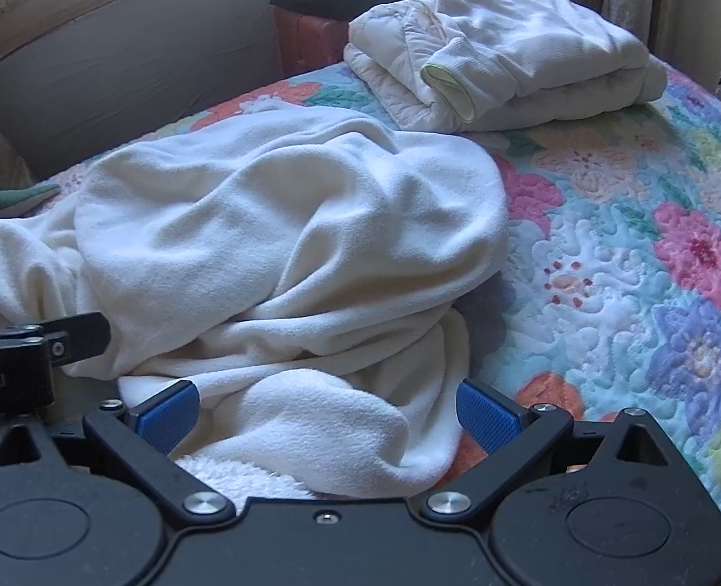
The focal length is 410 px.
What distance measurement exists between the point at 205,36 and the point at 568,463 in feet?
3.27

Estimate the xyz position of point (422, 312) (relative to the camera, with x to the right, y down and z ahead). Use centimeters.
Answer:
(4.2, 1.3, 27.3)

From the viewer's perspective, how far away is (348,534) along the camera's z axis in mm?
52

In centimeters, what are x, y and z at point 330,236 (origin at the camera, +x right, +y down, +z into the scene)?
(-1.9, -3.6, 25.7)

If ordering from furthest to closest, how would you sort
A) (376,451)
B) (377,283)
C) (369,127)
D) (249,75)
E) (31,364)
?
(249,75)
(369,127)
(377,283)
(376,451)
(31,364)

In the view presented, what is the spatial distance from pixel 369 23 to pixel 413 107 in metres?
0.16

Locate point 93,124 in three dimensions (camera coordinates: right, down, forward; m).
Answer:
(-0.623, -0.405, 0.769)

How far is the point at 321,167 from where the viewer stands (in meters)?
0.28

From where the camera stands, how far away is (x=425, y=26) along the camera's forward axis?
46.2cm

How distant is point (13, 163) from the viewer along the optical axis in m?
0.66

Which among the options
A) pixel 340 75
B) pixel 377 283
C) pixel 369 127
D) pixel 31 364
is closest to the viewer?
pixel 31 364

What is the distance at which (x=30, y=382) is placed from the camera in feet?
0.27

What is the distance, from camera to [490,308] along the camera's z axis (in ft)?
1.05

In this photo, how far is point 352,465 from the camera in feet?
0.63

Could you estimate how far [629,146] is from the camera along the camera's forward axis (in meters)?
0.47

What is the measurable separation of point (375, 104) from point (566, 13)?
364 millimetres

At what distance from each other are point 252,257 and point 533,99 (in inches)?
15.97

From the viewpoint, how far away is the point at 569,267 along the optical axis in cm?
34.4

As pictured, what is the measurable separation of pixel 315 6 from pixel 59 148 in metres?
0.69

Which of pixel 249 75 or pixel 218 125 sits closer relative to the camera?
pixel 218 125

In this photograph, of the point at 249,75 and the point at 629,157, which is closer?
the point at 629,157

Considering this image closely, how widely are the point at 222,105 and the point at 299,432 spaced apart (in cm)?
54.2
